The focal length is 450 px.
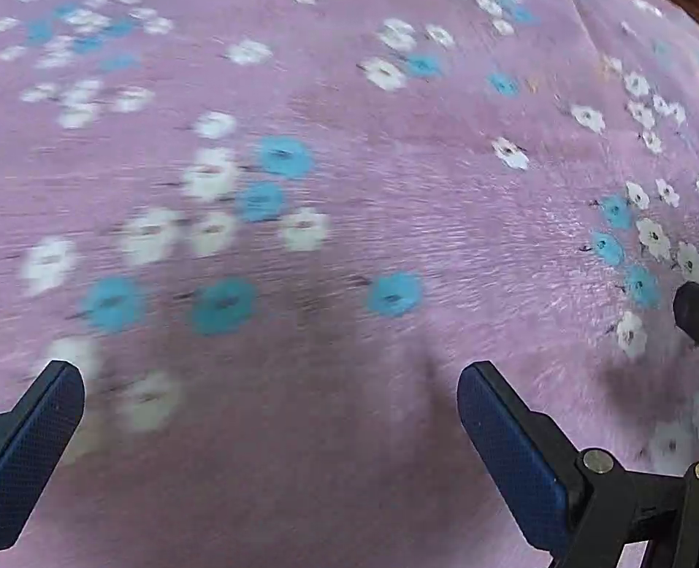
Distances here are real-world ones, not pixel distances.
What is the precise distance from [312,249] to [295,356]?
1.78 inches

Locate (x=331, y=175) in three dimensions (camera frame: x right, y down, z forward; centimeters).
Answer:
(-0.8, -4.8, 19.7)

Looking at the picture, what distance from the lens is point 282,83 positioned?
0.230m

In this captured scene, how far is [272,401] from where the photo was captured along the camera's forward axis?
14.2 cm

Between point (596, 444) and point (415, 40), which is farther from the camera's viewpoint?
point (415, 40)

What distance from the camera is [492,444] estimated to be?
0.099 meters

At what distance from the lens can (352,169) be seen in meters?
0.200

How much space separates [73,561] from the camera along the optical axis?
0.103 meters

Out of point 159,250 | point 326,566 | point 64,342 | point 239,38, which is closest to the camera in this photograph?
point 326,566

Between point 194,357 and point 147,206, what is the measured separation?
7.3cm

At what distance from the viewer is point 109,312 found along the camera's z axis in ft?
0.487

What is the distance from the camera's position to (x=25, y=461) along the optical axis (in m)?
0.068

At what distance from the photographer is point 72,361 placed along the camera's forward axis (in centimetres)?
13.7

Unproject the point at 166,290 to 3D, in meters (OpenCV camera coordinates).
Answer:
(-0.067, 0.003, 0.157)

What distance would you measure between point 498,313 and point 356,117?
121mm

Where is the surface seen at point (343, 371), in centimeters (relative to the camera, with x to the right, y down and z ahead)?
(-0.1, 3.0, 15.1)

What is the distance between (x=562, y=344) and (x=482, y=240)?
5.6cm

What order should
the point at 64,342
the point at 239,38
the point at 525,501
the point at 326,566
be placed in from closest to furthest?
the point at 525,501 < the point at 326,566 < the point at 64,342 < the point at 239,38

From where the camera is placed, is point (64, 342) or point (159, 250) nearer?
point (64, 342)

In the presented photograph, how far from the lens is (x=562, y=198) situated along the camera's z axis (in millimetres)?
209

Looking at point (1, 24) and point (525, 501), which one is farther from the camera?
point (1, 24)

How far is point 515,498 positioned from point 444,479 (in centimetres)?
5.4

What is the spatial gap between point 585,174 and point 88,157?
0.861 ft
